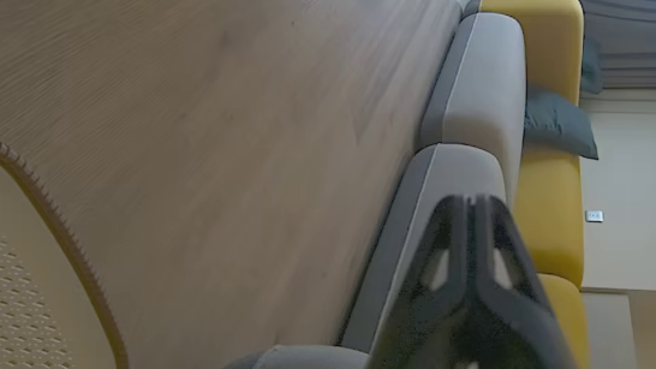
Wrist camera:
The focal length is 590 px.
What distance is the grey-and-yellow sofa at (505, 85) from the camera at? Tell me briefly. Looking through the camera, the grey-and-yellow sofa at (505, 85) is about 87.0 inches away.
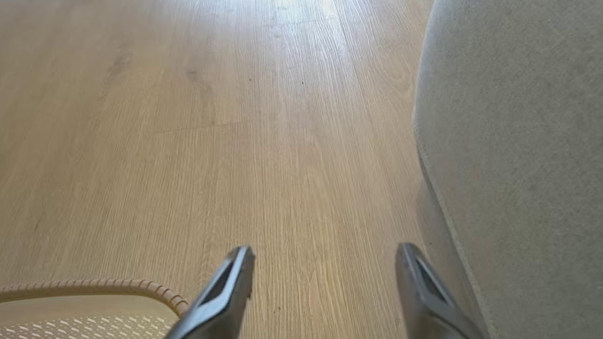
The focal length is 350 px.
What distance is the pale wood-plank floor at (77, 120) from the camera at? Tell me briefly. Looking through the camera, the pale wood-plank floor at (77, 120) is about 25.9 inches away.
